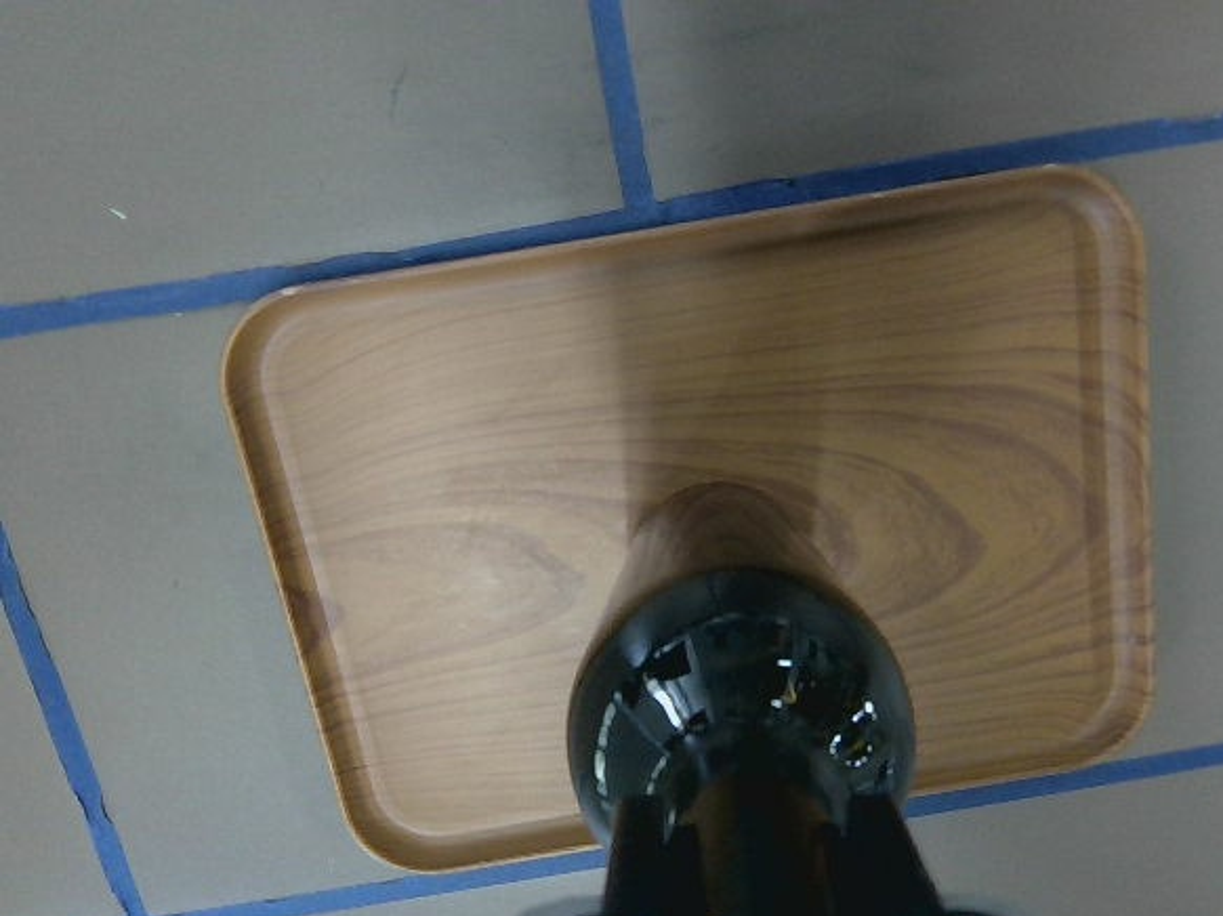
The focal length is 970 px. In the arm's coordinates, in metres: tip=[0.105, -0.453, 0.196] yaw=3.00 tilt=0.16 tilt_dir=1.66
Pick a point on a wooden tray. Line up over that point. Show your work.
Wooden tray: pixel (913, 362)
Going straight down, the gripper lands at: (692, 523)
Gap right in the picture ≈ 0.077 m
Gap up in the picture ≈ 0.057 m
Picture right, in the arm's axes = (cos(yaw), sin(yaw)) = (cos(3.00), sin(3.00)) = (-0.990, 0.141)
Picture up, in the arm's axes = (-sin(yaw), cos(yaw)) = (-0.141, -0.990)
Move = gap right · picture right + gap up · picture up = 0.077 · (-0.990, 0.141) + 0.057 · (-0.141, -0.990) = (-0.084, -0.046) m
Goal = tip + move = (0.105, -0.453) + (-0.084, -0.046) = (0.021, -0.499) m
Distance to move = √((-0.084)² + (-0.046)²) = 0.096 m
Lined up already (within 0.02 m)? 0.096 ≥ 0.02, so no
